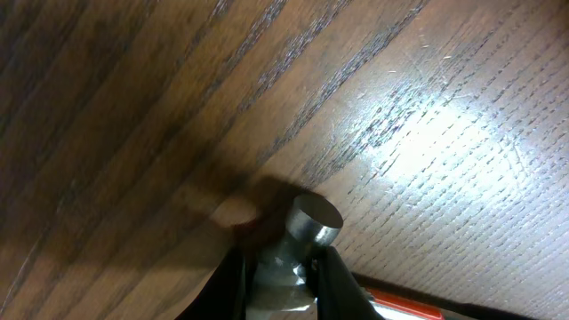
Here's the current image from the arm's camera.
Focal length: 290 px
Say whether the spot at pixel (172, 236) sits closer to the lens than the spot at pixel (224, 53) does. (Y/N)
N.
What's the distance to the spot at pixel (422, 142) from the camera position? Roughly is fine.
0.09 m.
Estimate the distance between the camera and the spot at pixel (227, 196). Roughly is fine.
0.09 m.
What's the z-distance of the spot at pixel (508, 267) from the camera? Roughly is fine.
0.12 m.
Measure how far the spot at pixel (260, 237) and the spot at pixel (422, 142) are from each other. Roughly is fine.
0.06 m.
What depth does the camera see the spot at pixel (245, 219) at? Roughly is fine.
0.09 m.
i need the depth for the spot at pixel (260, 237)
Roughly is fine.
0.10 m.
